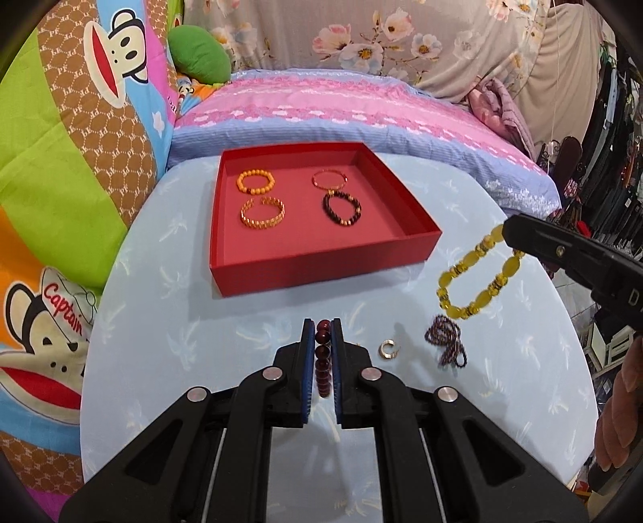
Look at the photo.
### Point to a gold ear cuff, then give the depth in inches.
[388, 348], 8.6 in

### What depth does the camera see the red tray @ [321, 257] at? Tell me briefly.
Close to 8.8 in.

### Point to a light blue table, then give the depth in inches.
[168, 305], 8.7 in

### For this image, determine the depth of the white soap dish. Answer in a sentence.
There isn't a white soap dish in this view.

